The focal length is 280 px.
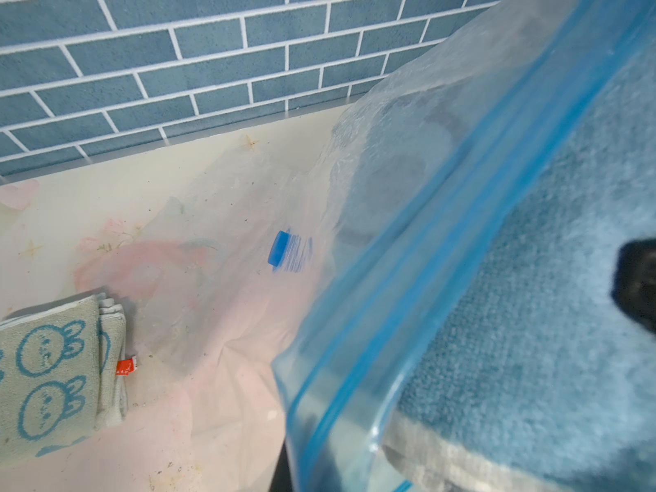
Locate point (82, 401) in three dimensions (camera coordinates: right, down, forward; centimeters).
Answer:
(-23.7, 14.0, 23.8)

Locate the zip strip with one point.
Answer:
(409, 256)

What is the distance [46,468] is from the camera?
23.4cm

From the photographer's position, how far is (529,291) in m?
0.07

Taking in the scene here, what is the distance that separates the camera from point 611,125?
75mm

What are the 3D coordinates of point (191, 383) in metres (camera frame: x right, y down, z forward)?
(-0.151, 0.142, 0.285)

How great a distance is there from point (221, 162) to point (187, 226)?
0.370 ft

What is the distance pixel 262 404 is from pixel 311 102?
1.514 ft

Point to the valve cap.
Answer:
(279,254)

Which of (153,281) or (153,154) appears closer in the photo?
(153,281)

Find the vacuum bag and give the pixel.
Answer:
[388,149]

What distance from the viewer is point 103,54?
12.58 inches

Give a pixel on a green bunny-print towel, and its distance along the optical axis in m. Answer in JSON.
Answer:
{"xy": [39, 375], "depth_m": 0.249}

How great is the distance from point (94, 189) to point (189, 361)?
27.6 centimetres

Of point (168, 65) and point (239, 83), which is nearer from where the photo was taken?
point (168, 65)

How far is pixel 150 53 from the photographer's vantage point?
1.120ft

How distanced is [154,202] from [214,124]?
16.7 cm

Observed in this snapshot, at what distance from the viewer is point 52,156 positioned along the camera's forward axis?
1.237 feet

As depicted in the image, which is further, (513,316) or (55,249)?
(55,249)

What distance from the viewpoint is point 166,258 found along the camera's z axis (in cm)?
34.1

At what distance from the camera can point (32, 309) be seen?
0.29m
